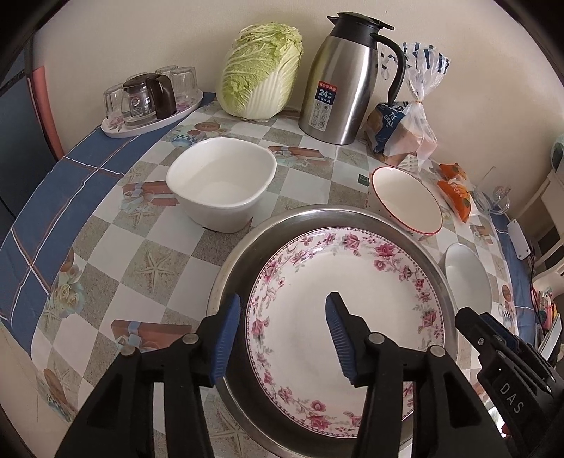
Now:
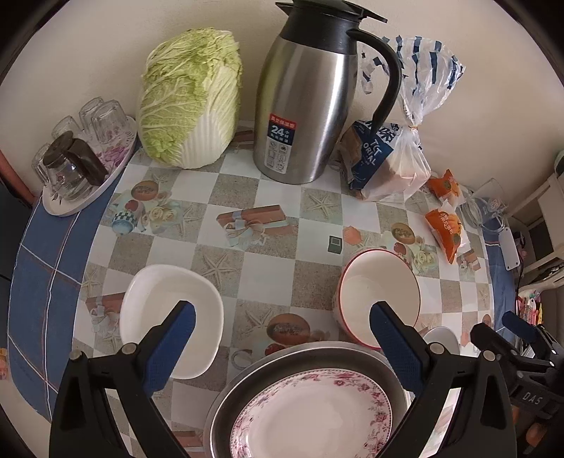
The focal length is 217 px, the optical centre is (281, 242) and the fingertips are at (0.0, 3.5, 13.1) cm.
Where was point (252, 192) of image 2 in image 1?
[297, 140]
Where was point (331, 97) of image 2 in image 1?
[360, 75]
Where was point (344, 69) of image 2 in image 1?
[369, 57]
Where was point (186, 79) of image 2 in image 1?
[270, 45]
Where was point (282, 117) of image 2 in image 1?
[328, 83]
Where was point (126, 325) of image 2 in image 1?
[177, 182]
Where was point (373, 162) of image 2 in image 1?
[391, 125]
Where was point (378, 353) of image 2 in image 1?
[410, 236]
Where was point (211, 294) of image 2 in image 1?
[268, 158]
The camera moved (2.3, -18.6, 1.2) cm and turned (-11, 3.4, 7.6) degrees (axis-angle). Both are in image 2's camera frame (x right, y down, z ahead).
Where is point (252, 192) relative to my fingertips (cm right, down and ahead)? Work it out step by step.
Match in image 1: (297, 140)
Lens distortion: too large to triangulate
Estimated depth ~ 31.9 cm
Right of the camera ~ -4.3 cm
Down from the camera ~ -7.5 cm
Offset = (right, down, depth) - fingertips = (-4.3, -7.5, 31.9) - (0.0, 3.5, 13.1) = (-4.3, -11.0, 18.8) cm
Between the fingers? no
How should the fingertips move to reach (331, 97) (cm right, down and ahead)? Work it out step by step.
Match in image 1: (360, 75)
Lens distortion: too large to triangulate
Estimated depth ~ 20.6 cm
Right of the camera ~ 5.8 cm
Down from the camera ~ -16.9 cm
Offset = (right, down, depth) - fingertips = (5.8, -16.9, 20.6) - (0.0, 3.5, 13.1) = (5.8, -20.4, 7.5) cm
Between the fingers? no
